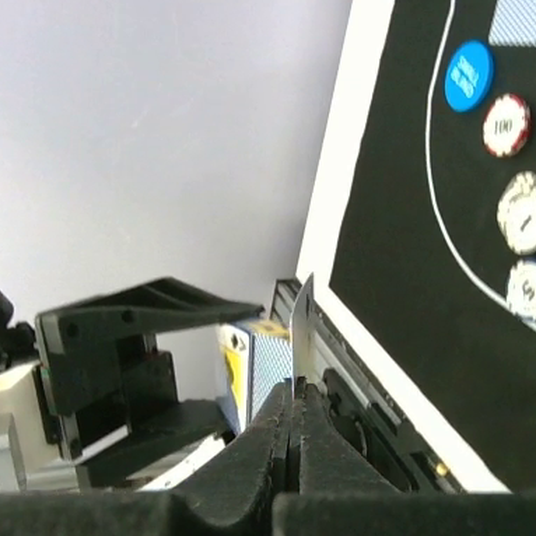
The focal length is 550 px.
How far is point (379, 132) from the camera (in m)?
0.55
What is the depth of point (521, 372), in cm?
39.7
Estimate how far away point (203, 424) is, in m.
0.35
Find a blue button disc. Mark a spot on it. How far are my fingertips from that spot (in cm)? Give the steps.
Where the fingertips would meet: pixel (297, 392), depth ≈ 14.9 cm
Blue button disc: pixel (470, 72), depth ≈ 42.1 cm
Forward = object depth − fingertip depth = 42.1 − 14.9 = 27.2 cm
Right of the fingertips ≈ 12.2 cm
Down from the fingertips ≈ -21.0 cm
Straight-line distance = √(forward² + right² + down²) = √(27.2² + 12.2² + (-21.0)²) = 36.5 cm
